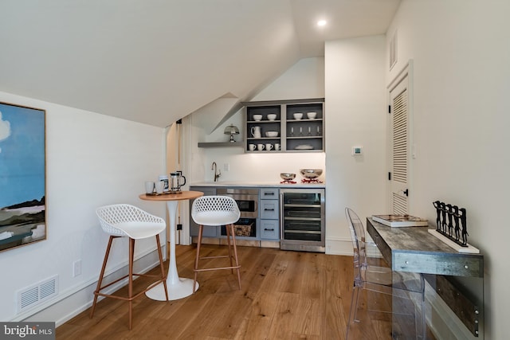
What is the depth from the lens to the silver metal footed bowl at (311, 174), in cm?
409.4
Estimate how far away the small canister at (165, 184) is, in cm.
280.1
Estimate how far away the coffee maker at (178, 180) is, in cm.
297.1
